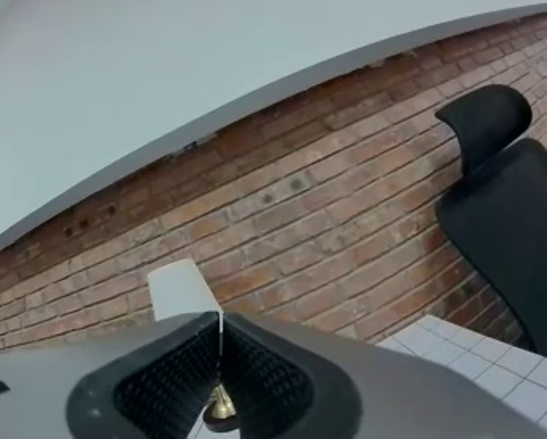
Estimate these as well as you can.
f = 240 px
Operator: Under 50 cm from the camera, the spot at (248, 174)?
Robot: No.
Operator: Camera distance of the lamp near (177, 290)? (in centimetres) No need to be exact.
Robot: The depth is 46 cm.
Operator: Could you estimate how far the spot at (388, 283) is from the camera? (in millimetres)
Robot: Depth: 610 mm.
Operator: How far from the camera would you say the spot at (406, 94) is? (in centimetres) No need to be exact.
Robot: Roughly 68 cm from the viewpoint.
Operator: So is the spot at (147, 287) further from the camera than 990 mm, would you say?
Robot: No.
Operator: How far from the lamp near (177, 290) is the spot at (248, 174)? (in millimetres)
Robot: It's about 356 mm.
